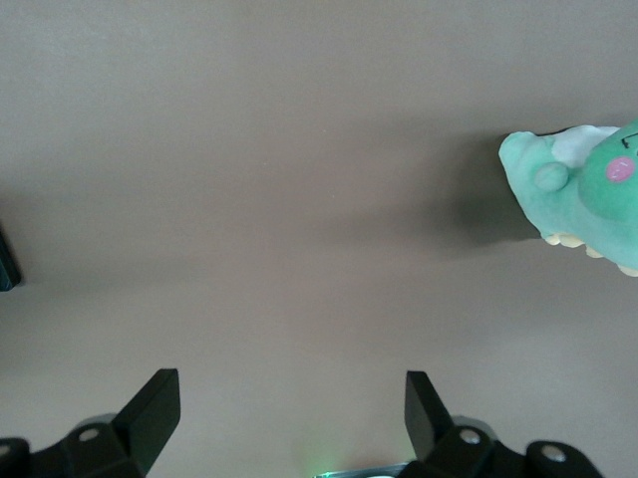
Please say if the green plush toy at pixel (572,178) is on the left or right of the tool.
right
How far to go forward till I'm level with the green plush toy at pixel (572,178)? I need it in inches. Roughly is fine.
6
